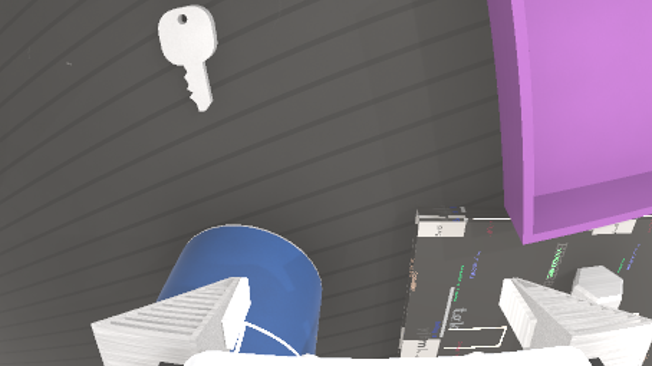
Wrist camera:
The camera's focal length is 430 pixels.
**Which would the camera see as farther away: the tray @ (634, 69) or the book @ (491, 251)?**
the book

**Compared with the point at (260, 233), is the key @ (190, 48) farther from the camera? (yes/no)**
no

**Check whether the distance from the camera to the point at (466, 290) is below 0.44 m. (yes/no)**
yes

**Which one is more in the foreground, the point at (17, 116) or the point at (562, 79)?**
the point at (562, 79)

